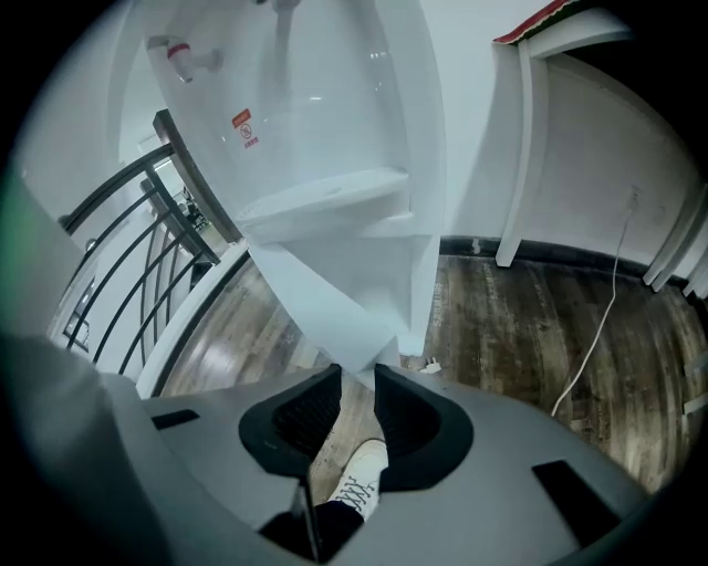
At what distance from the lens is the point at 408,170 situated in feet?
0.372

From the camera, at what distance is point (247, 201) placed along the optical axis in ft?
0.687

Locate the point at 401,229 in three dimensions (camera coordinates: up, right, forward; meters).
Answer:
(0.052, 0.041, 0.150)

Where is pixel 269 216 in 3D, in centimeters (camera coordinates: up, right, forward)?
(7.0, -8.9, 15.1)

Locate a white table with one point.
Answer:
[533, 133]

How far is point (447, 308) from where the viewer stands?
506 millimetres

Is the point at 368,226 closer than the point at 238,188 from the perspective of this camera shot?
Yes

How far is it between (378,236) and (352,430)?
475 mm

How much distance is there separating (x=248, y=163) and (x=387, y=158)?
17.9cm

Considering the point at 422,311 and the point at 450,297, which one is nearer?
the point at 422,311

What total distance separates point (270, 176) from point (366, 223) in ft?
0.480

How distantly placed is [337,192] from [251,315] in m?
0.804

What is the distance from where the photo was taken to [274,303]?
735 millimetres

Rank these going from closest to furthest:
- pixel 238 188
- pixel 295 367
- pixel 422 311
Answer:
1. pixel 238 188
2. pixel 422 311
3. pixel 295 367

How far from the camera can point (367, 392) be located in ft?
1.354

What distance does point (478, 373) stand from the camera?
14.12 inches

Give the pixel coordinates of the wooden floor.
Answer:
[520,321]

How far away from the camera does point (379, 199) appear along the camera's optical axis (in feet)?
0.414

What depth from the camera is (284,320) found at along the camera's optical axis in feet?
2.157
